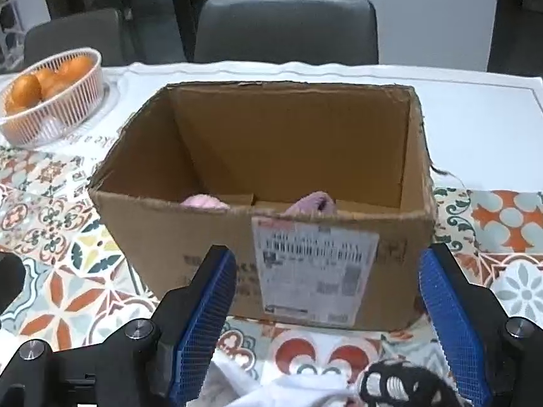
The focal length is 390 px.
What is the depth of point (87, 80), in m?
0.572
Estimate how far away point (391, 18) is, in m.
1.412
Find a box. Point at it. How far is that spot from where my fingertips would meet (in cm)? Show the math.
Where the fingertips would meet: at (329, 256), depth ≈ 12.9 cm
Box: at (259, 145), depth ≈ 36.8 cm
Forward = object depth - fingertip depth = 36.8 - 12.9 = 23.9 cm
Right of the fingertips ≈ -6.5 cm
Down from the fingertips ≈ -4.0 cm
Distance = √(forward² + right² + down²) = √(23.9² + (-6.5)² + (-4.0)²) = 25.1 cm
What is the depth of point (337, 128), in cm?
34.5
